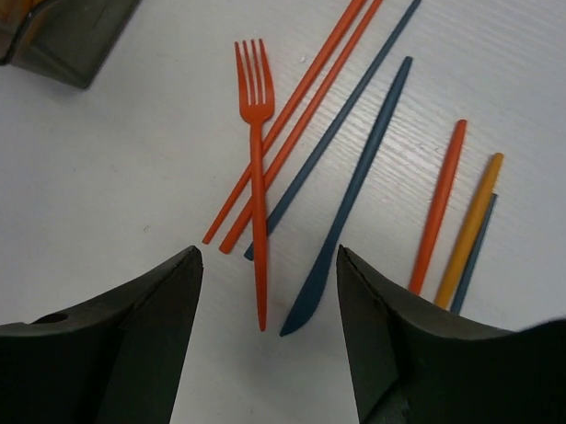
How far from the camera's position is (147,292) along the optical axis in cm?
9.4

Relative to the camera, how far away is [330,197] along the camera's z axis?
0.741 ft

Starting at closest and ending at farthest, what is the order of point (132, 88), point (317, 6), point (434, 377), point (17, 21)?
point (434, 377) → point (17, 21) → point (317, 6) → point (132, 88)

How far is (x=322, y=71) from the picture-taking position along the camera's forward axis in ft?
0.731

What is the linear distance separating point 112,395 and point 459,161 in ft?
0.682

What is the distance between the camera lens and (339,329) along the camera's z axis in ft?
0.753

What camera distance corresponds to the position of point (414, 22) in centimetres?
21.1

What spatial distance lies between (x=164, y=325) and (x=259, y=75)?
0.175m

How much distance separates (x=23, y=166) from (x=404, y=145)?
0.269 m

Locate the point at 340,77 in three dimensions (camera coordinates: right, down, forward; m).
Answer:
(0.035, -0.082, 0.221)

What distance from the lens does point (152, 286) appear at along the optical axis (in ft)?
0.320

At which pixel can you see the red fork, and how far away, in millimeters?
[257, 174], 226 millimeters

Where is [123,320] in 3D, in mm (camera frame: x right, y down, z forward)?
(-34, 23, 77)

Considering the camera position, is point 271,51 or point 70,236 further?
point 70,236

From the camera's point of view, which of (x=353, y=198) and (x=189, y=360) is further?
(x=189, y=360)

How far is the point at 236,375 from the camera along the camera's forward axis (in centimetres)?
24.4

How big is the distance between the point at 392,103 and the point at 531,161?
0.281ft

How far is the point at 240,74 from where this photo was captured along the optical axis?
230 mm
